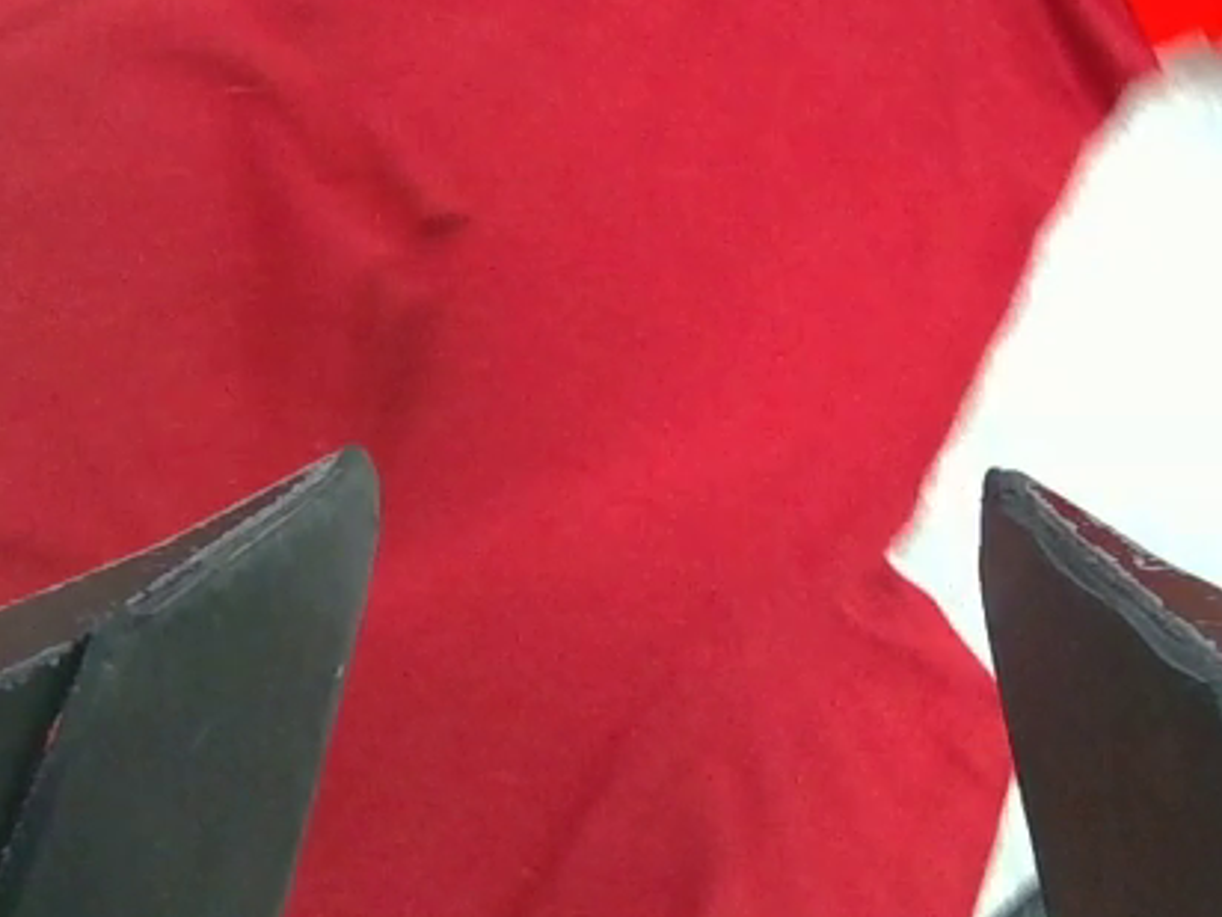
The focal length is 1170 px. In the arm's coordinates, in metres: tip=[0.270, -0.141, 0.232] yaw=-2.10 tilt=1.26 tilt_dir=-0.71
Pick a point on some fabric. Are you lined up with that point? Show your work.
Fabric: pixel (541, 69)
Going straight down, the gripper lands at: (322, 623)
Error right in the picture ~ 0.050 m
Error up in the picture ~ 0.194 m
Picture right, in the arm's axes = (cos(yaw), sin(yaw)) = (cos(-2.10), sin(-2.10)) = (-0.505, -0.863)
Picture up, in the arm's axes = (-sin(yaw), cos(yaw)) = (0.863, -0.505)
Move = error right * picture right + error up * picture up = 0.050 * (-0.505, -0.863) + 0.194 * (0.863, -0.505) = (0.142, -0.141) m
New position = tip + move = (0.270, -0.141) + (0.142, -0.141) = (0.412, -0.282) m
Distance to move = sqrt(0.142**2 + (-0.141)**2) = 0.200 m
Lined up (within 0.02 m)? 0.200 >= 0.02, so no
